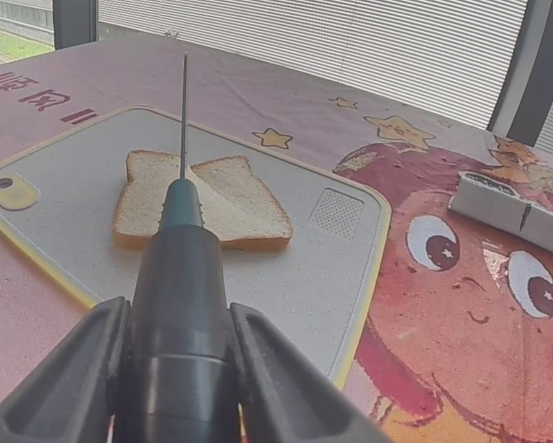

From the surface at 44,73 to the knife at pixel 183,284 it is 44.7 cm.
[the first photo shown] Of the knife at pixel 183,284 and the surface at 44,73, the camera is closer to the knife at pixel 183,284.
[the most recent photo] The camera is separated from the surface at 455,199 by 29.3 cm.
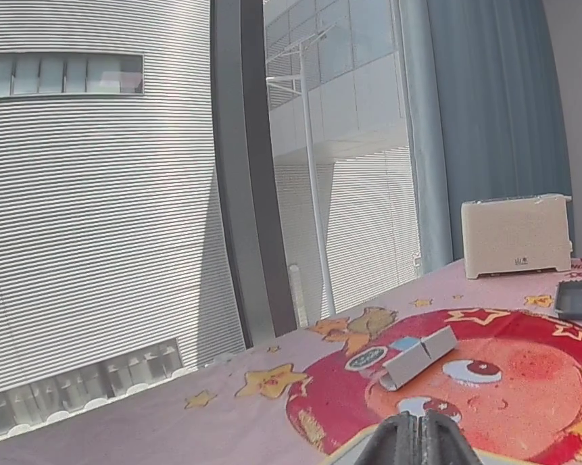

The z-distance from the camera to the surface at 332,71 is 113.9 cm.
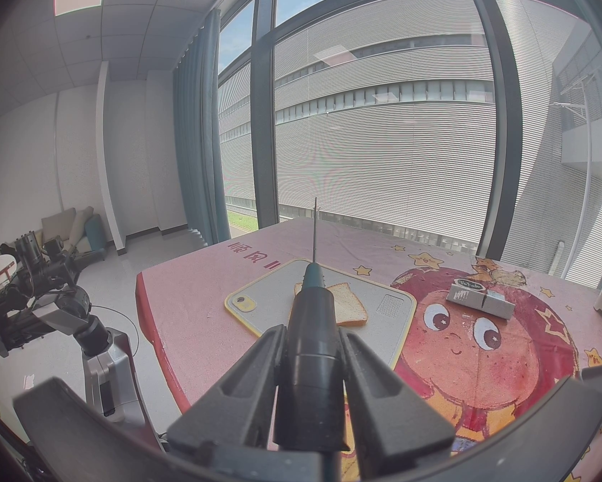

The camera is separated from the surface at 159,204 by 254.6 cm.
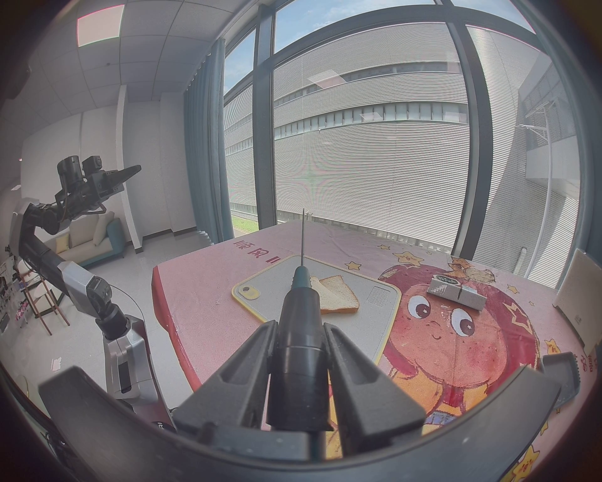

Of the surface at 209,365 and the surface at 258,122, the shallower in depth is the surface at 209,365.
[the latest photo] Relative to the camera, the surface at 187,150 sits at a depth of 210.3 cm.
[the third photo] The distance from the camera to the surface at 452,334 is 19.2 cm.
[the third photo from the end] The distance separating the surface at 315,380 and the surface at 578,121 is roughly 312.7 cm.
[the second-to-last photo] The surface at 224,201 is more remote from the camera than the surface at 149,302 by 143.8 cm.
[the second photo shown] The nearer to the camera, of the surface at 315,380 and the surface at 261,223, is the surface at 315,380.
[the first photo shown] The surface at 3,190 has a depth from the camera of 20.0 cm.
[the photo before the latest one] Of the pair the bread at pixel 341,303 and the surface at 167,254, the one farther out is the surface at 167,254.
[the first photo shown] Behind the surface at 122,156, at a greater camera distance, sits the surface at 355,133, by 12.1 cm.
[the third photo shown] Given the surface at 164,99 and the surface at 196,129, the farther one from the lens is the surface at 164,99.
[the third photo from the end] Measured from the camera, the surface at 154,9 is 82.2 cm away.
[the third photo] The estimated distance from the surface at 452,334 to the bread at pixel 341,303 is 16.3 cm.
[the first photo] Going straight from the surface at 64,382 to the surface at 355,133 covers 36.9 cm.
